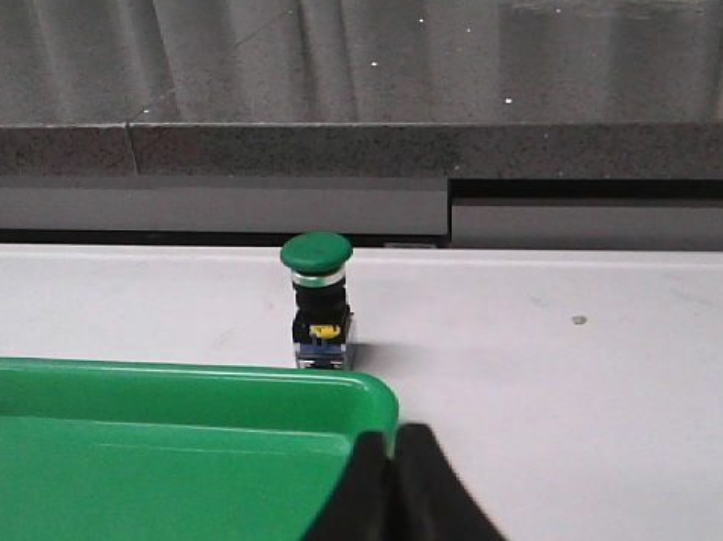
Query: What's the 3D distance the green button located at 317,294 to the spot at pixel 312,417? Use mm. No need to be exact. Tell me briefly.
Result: Roughly 64 mm.
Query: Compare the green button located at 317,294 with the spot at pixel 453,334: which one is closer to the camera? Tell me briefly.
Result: Closer: the green button located at 317,294
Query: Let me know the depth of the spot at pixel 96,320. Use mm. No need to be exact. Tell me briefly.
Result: That's 497 mm.
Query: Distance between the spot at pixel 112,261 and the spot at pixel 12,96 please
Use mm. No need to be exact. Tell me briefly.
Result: I'd say 166 mm.
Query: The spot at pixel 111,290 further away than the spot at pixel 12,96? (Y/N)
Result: N
